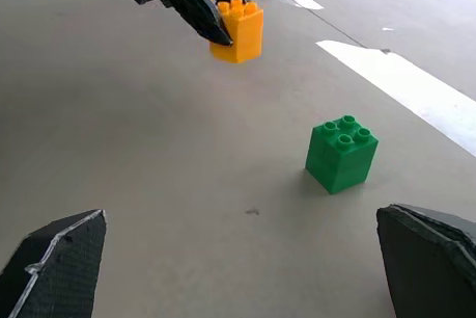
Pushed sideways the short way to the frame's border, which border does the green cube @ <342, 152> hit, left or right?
right
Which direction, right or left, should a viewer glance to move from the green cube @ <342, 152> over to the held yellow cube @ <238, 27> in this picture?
left
